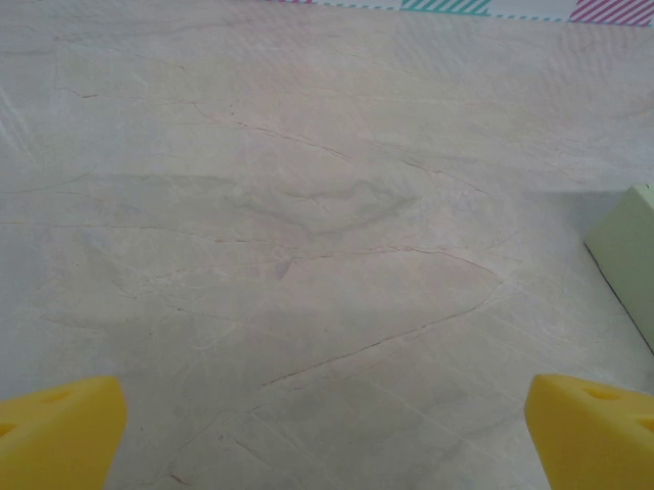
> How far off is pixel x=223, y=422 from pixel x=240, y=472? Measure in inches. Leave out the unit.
0.7
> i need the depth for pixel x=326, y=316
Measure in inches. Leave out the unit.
6.7
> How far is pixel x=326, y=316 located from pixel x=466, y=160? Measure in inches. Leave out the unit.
5.4
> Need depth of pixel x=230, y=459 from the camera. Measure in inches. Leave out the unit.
5.3
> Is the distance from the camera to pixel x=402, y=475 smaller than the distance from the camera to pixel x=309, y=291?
Yes.
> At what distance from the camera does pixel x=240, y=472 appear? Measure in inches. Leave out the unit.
5.2
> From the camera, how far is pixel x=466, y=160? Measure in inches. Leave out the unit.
9.4
